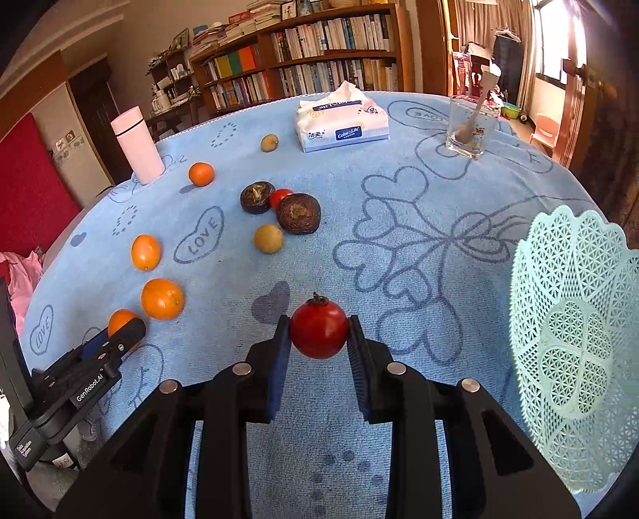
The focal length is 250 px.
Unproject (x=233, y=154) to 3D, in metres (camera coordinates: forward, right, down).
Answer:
(0.360, -0.137, -0.176)

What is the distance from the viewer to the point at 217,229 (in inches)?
9.85

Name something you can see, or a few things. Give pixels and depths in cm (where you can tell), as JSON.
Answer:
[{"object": "tissue pack", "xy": [342, 123], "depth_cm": 28.8}, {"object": "mint lattice basket", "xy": [575, 339]}, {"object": "red tomato", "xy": [318, 330], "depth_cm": 10.7}, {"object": "small tomato", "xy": [280, 196], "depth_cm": 22.9}, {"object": "glass", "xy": [471, 123]}]

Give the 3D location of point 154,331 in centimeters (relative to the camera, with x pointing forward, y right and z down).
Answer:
(18.1, -14.6, 6.4)

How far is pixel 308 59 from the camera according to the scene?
100.4 cm

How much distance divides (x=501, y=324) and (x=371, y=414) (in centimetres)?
13.6

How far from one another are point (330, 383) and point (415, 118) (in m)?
0.416

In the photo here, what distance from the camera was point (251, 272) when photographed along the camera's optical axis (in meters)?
0.206

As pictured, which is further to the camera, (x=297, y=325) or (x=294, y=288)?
(x=294, y=288)

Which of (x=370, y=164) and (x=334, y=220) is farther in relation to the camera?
(x=370, y=164)

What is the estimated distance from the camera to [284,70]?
3.765ft

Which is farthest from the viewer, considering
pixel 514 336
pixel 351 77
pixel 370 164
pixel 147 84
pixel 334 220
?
pixel 147 84

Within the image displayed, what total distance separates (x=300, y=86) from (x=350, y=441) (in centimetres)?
158.6

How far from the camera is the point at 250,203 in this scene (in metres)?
0.241

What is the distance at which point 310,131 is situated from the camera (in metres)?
0.289

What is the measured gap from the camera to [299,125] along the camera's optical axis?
0.292 metres

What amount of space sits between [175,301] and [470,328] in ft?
0.749

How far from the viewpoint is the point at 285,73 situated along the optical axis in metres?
1.164
